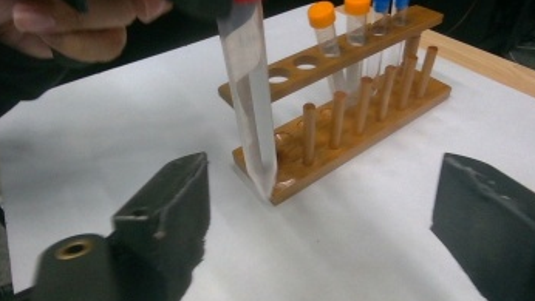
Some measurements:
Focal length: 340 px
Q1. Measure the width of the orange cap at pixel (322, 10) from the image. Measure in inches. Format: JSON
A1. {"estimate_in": 0.8}

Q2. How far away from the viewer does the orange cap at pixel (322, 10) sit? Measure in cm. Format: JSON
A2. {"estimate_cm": 25.5}

